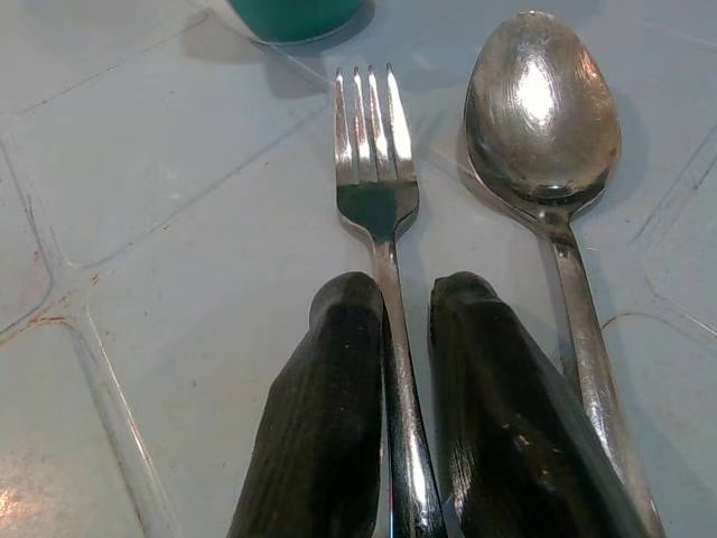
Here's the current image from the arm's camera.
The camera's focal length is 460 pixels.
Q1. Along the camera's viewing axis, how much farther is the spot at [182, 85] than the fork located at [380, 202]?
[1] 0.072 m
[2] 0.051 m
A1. 2

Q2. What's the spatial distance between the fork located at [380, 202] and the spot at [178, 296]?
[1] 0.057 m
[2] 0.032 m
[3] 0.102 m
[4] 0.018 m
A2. 1

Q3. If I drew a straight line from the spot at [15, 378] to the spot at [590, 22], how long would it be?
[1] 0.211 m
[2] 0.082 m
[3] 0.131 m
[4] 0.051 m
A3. 1

